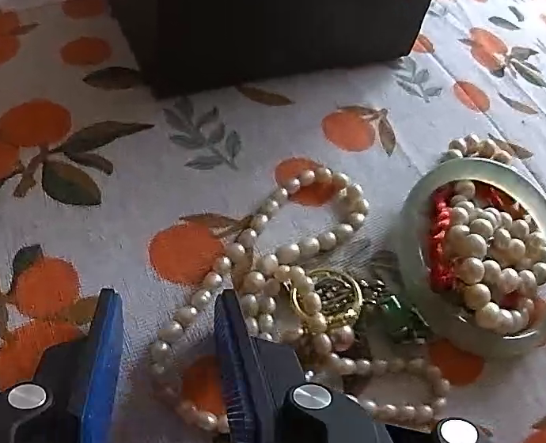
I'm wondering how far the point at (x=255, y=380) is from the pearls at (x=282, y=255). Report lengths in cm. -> approximately 6.1 centimeters
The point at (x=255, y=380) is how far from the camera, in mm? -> approximately 88 millimeters
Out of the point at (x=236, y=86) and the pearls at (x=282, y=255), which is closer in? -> the pearls at (x=282, y=255)
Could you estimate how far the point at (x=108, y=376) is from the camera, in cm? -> approximately 9.3 centimeters
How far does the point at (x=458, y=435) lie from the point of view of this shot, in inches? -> approximately 3.0 inches
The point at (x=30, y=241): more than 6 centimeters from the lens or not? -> yes
